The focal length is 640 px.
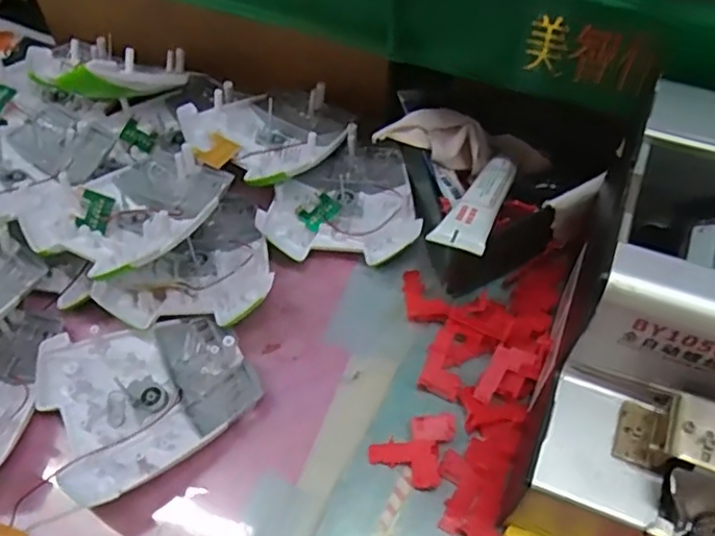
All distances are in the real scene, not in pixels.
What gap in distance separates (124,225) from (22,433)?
0.127 metres

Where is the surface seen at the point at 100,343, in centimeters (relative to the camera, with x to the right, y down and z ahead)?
(-14.7, 4.3, 36.4)

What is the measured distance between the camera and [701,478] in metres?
0.234

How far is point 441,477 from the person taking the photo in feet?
1.081

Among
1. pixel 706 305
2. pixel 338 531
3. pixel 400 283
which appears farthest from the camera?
pixel 400 283

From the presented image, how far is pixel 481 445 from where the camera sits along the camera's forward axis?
335 millimetres

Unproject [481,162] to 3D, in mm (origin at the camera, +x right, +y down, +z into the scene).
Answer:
(77, -66, 399)

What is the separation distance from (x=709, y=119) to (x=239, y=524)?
292mm

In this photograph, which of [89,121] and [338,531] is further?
[89,121]

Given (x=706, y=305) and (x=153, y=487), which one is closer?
(x=706, y=305)

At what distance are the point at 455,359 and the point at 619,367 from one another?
0.110 meters

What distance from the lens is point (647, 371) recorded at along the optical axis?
0.881ft

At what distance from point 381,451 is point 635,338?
0.490 feet

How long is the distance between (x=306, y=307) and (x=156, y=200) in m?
0.113

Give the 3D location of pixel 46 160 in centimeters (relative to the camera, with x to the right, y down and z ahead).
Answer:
(-20.5, -7.1, 41.9)

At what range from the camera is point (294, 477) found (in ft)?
1.101

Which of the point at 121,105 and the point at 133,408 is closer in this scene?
the point at 133,408

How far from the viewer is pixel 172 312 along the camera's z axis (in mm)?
373

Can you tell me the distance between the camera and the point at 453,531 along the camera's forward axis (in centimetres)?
31.8

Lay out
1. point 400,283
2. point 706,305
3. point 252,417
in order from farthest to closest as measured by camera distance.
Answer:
point 400,283 > point 252,417 > point 706,305

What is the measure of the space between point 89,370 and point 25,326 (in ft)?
0.187

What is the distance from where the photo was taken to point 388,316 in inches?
15.04

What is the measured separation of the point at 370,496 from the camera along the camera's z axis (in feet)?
1.078
